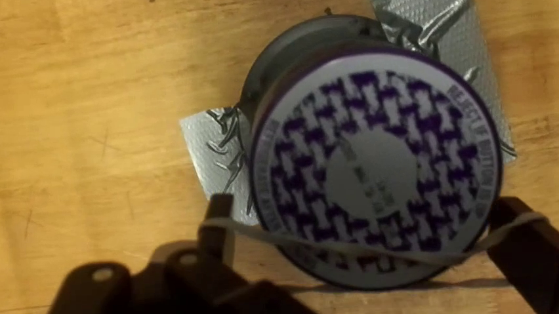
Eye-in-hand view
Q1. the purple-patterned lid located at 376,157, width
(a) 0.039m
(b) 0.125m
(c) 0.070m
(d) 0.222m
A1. (c) 0.070m

